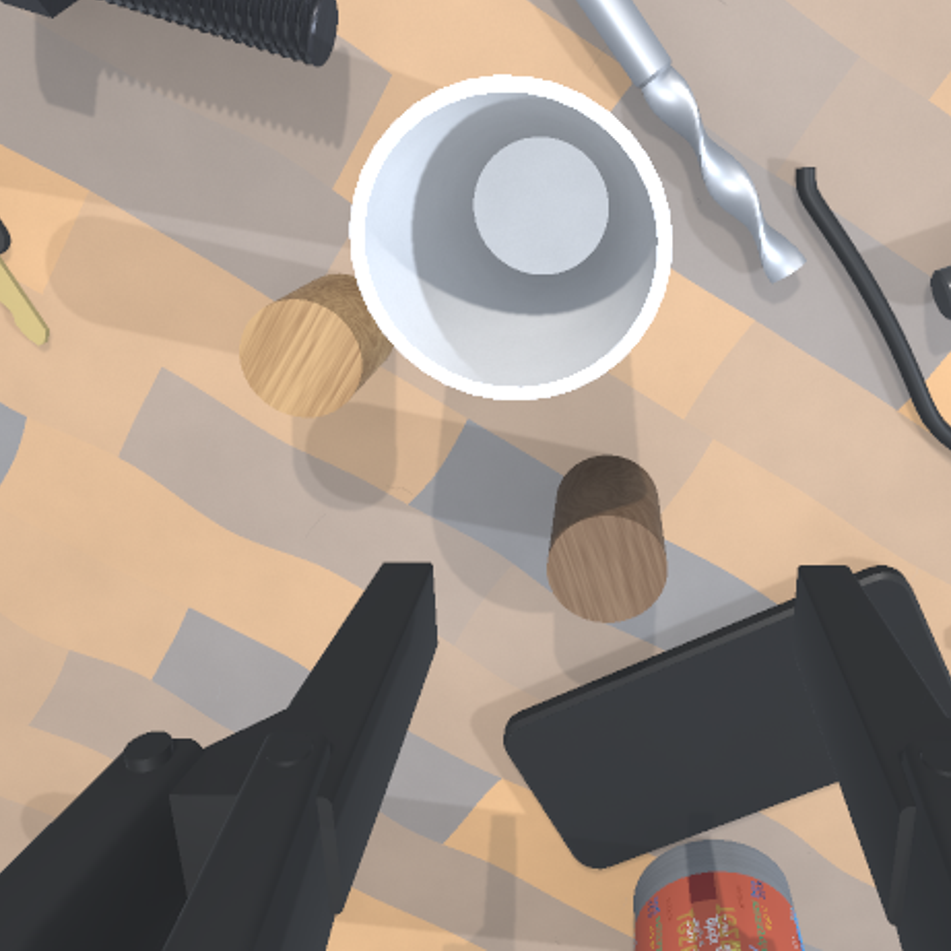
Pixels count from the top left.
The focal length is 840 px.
(1) how much further does the gripper need to advance to be level with the drill bit
a. 6.3 cm
b. 1.5 cm
c. 3.0 cm
d. 13.0 cm
Solution: d
(2) Which direction along each gripper axis, and how far, to get the fingertips on the cup?
a. 3.2 cm to the right, 4.3 cm up and 13.9 cm forward
b. 3.2 cm to the left, 4.3 cm down and 13.9 cm forward
c. 3.2 cm to the left, 4.3 cm up and 13.9 cm forward
d. 3.2 cm to the right, 4.3 cm down and 13.9 cm forward
Solution: c
(3) Say which of the cylinder at (x=312, y=347) and the phone is closer to the gripper's fingertips.
a. the phone
b. the cylinder
Solution: b
